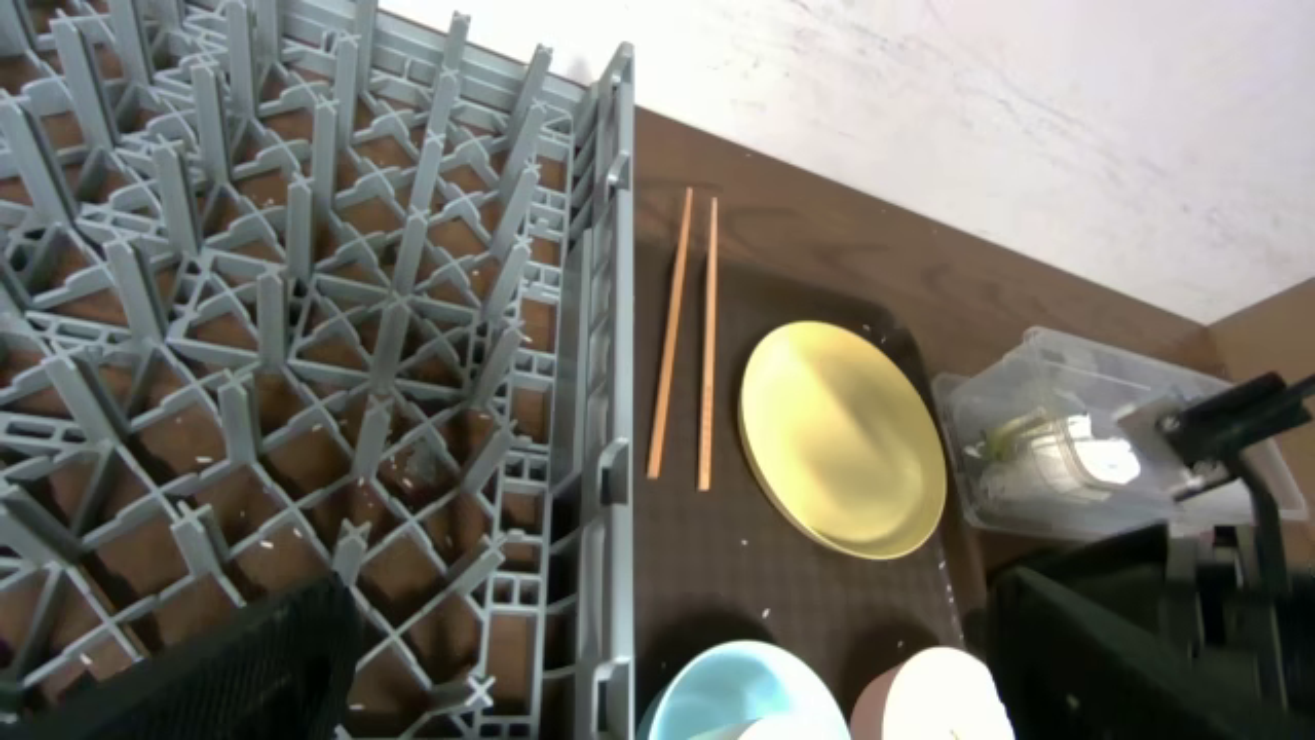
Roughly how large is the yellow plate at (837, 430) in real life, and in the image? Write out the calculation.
True size ≈ 18.4 cm
Edges: (779, 327), (901, 553)
Size in the image = sqrt((901 - 779)^2 + (553 - 327)^2) = 257 px
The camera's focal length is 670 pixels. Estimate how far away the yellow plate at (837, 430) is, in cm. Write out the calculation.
Depth = focal length * true size / size in the image = 670 * 18.4 / 257 = 48.0 cm
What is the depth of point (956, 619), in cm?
47.7
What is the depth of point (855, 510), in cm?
47.9
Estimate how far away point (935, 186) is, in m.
0.681
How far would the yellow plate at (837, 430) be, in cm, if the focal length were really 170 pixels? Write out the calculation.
Depth = focal length * true size / size in the image = 170 * 18.4 / 257 = 12.2 cm
